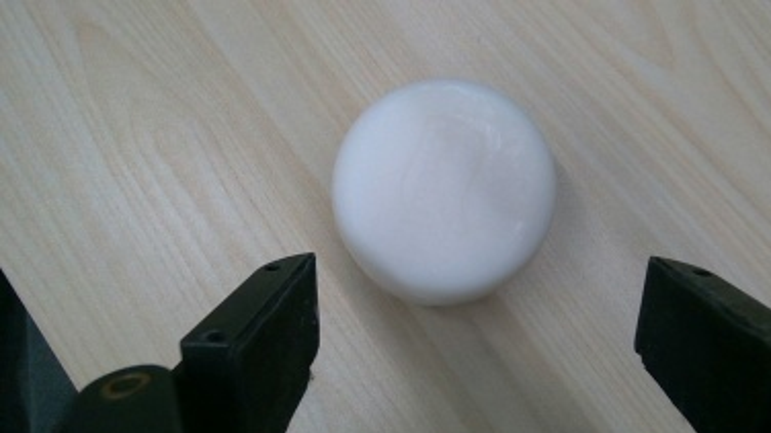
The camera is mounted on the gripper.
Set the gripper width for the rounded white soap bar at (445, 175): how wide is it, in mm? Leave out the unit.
64
